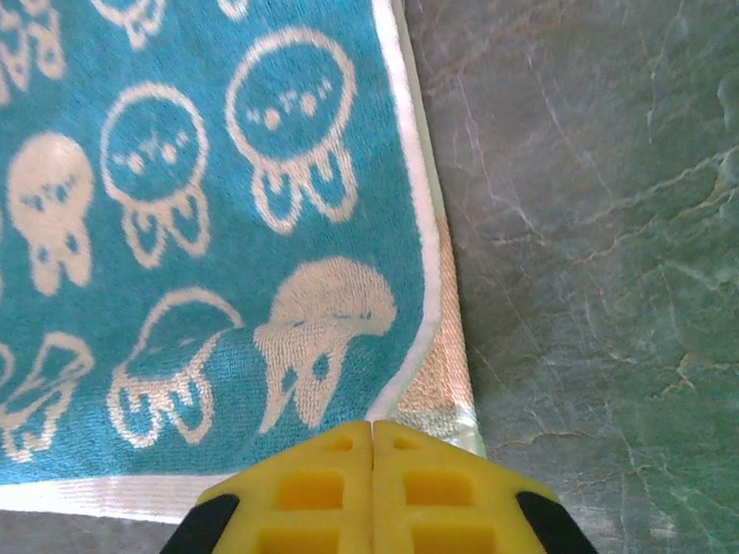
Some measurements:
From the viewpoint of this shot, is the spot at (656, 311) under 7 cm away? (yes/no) No
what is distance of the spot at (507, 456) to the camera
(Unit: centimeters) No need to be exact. Around 15 cm.
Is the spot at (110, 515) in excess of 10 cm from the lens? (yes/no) Yes
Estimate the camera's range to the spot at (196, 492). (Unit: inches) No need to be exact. The depth is 6 in.
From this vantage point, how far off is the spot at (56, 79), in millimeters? Depth: 189 mm.
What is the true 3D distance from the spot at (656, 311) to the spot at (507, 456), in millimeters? About 64 mm.
